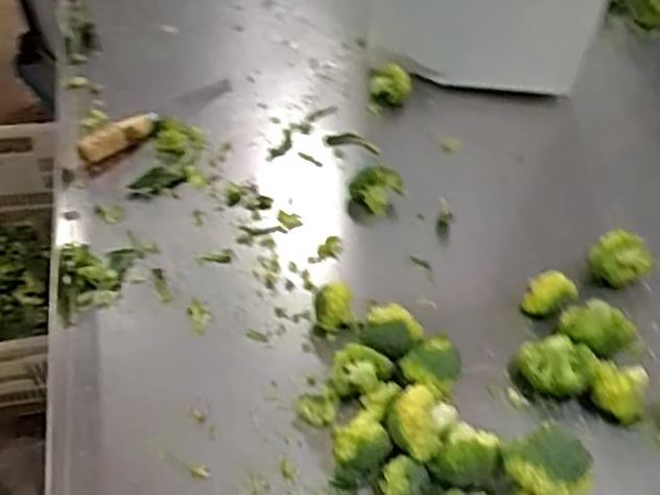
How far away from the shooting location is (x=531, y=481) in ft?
1.756

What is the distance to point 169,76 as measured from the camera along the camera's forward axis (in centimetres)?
95.8

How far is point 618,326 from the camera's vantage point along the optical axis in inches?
25.42

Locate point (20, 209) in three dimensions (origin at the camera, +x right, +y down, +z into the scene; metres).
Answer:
(-0.658, -0.081, 1.607)

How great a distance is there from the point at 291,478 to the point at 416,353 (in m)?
0.139

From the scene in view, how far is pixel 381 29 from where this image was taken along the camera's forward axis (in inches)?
33.82

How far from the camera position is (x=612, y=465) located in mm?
613

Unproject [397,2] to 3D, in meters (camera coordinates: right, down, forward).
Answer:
(0.073, -0.267, 0.815)

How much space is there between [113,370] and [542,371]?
0.358 m

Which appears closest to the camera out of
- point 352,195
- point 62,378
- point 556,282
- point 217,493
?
point 217,493

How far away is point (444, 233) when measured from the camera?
0.764 meters

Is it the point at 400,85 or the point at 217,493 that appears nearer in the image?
the point at 217,493

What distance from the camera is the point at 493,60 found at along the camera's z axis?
0.854m

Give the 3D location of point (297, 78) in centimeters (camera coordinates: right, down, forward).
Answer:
(-3.9, -20.2, 89.9)

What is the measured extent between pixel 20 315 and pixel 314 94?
902 millimetres

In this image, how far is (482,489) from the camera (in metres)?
0.561

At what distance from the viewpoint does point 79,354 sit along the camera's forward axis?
0.633 m

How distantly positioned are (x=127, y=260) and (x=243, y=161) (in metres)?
0.172

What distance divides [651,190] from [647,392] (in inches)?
10.01

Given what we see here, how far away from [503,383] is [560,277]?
117 millimetres

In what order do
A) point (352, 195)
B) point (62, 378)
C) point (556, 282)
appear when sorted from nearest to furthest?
point (62, 378)
point (556, 282)
point (352, 195)

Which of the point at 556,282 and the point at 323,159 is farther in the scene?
the point at 323,159

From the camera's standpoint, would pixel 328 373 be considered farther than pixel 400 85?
No
